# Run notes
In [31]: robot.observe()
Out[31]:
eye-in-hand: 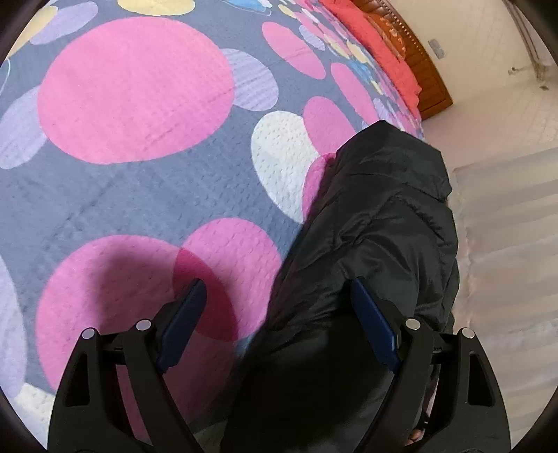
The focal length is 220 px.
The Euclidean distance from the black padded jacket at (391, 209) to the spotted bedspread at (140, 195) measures 6 inches.
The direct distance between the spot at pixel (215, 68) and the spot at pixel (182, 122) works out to 3 inches.
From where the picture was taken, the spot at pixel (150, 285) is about 4 inches away.
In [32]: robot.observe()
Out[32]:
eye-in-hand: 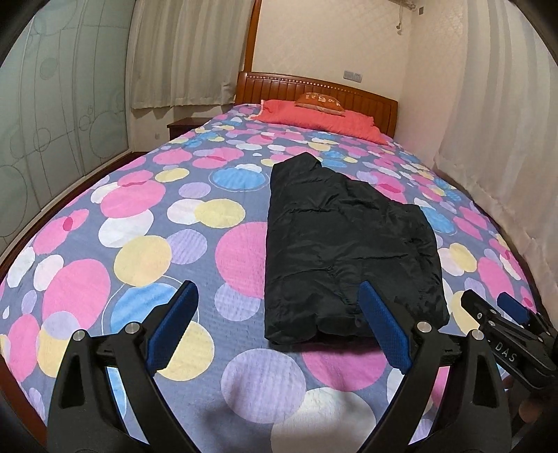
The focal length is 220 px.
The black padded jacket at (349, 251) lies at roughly 9 inches from the camera.
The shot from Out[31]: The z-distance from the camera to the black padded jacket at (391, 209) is 5 inches.
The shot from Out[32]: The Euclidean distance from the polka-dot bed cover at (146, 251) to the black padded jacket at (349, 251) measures 11 inches.
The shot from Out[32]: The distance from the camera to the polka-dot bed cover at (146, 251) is 11 inches.
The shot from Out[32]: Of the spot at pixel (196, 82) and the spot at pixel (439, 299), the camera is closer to the spot at pixel (439, 299).
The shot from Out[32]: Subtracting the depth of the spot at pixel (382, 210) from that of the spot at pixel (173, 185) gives 7 inches.
